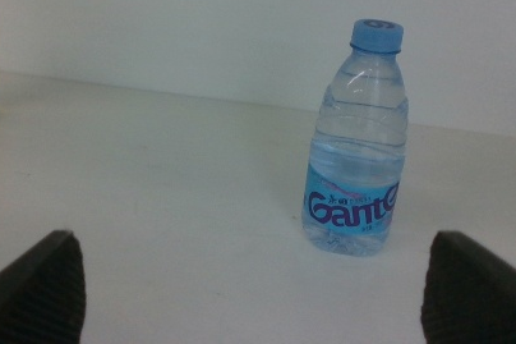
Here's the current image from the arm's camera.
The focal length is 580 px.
Prompt: If a printer prints this photo starting from its bottom edge, which of the bottle at x=360, y=133 or the blue cap at x=377, y=35 gets printed first?
Response: The bottle.

Prompt: Which has less clearance from the photo's bottom edge, the bottle at x=360, y=133 or the blue cap at x=377, y=35?
Response: The bottle.

Prompt: Lit by the same flash from equal distance, which of the bottle at x=360, y=133 or the blue cap at x=377, y=35 would block less of the light?
Response: The blue cap.

Prompt: Which vertical edge of the picture, right or left, is nearest to the blue cap at x=377, y=35?
Response: Right.

